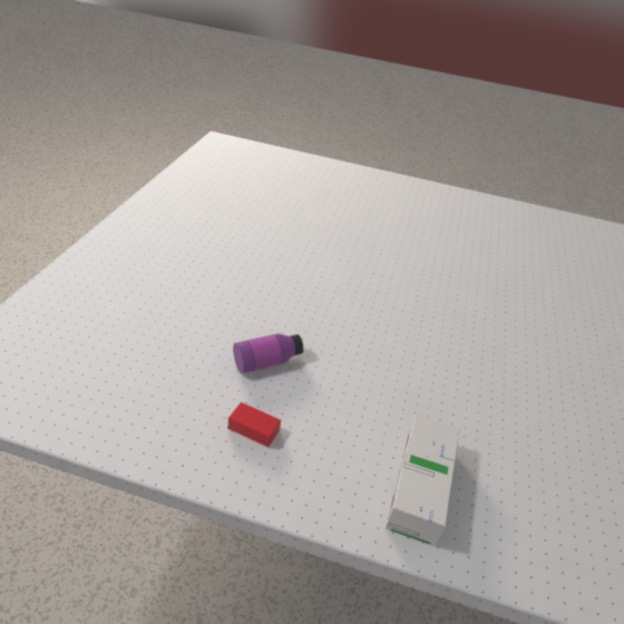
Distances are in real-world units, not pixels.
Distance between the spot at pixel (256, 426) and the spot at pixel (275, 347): 0.130 m
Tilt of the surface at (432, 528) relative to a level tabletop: 89°
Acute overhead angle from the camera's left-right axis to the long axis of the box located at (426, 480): 72°
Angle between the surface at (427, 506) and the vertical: 90°
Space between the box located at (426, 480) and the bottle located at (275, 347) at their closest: 0.189 m
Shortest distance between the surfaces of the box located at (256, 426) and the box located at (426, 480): 0.159 m
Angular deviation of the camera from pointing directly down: 51°
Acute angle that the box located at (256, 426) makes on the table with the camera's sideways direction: 25°
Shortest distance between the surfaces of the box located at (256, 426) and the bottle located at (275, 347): 0.059 m
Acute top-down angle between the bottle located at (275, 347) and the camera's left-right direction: 25°
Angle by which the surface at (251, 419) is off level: 0°
